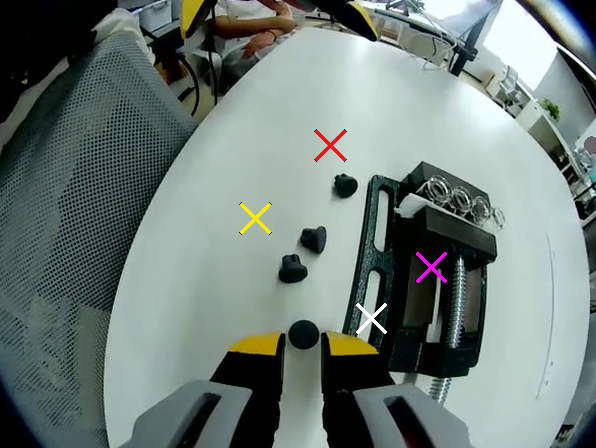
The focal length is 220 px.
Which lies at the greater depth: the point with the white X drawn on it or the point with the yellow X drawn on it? point with the yellow X drawn on it
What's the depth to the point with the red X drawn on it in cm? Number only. 19
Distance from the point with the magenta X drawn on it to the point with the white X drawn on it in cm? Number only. 5
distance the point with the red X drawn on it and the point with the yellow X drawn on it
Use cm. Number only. 10
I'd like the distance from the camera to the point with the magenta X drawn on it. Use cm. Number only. 12
